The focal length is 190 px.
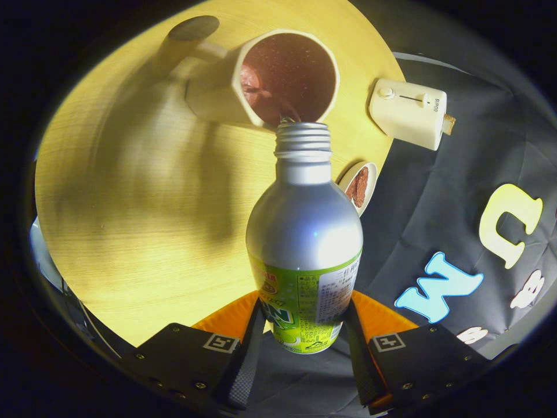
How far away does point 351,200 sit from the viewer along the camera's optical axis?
19.04 inches

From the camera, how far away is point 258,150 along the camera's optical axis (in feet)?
0.813

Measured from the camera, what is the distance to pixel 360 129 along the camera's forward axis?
0.365m

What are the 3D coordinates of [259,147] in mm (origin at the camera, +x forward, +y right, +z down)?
(246, -28, -96)

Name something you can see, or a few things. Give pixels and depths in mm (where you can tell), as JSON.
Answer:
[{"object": "bottle", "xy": [305, 243], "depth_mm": 77}, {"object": "round wooden table", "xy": [131, 203]}, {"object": "cream toaster", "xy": [408, 113], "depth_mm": 269}, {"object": "cup", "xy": [263, 78], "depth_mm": 163}]

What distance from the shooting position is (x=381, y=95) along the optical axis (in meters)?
0.291

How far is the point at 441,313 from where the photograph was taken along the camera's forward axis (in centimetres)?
43.3

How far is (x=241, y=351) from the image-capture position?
6.4 cm

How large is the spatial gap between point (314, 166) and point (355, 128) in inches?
13.95

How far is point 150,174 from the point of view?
17.4 cm

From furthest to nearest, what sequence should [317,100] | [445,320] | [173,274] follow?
1. [445,320]
2. [173,274]
3. [317,100]

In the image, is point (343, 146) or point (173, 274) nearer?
point (173, 274)

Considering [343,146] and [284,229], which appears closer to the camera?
[284,229]

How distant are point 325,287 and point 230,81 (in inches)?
5.02

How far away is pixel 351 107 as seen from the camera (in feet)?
1.021

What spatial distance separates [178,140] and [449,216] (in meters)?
0.764

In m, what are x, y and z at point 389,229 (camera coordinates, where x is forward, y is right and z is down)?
(0.615, 0.406, 0.083)

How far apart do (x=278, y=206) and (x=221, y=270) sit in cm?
27.4
